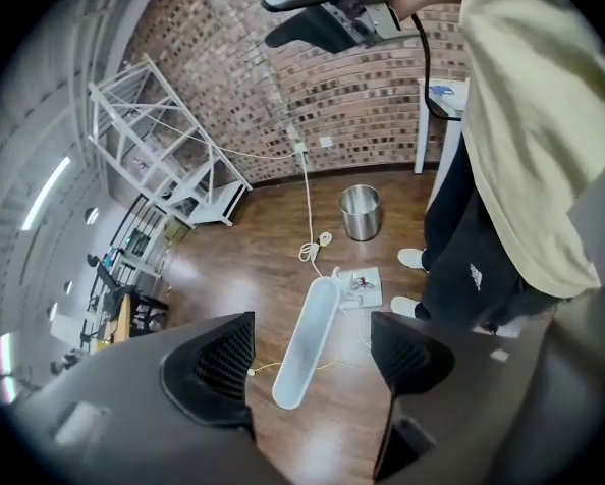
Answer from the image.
Input: From the camera's viewpoint, is the surface at (183,283) closer in than the surface at (344,135)? Yes or no?
Output: No
Input: Measured from the camera, is the surface at (285,236) farther than the surface at (321,238)? Yes or no?
Output: Yes
Input: I'd like the distance from the camera to the surface at (349,173). In m, please.
Output: 1.35 m
Input: Calculate the distance from the surface at (238,213) to the surface at (183,283). In m, please.
Output: 1.08 m
Input: How far does the surface at (264,168) lie from the point of view of this shot in m?
Output: 1.59 m
